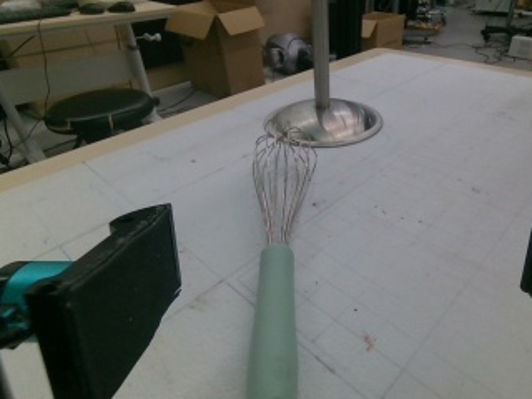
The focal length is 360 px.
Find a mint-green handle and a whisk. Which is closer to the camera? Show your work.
Mint-green handle: pixel (273, 339), depth: about 18.4 cm
Whisk: pixel (283, 158), depth: about 38.8 cm
Depths: 18.4 < 38.8
Closer to the camera: mint-green handle
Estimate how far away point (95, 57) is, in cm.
167.6
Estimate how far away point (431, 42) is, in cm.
301.7
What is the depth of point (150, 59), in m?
2.189
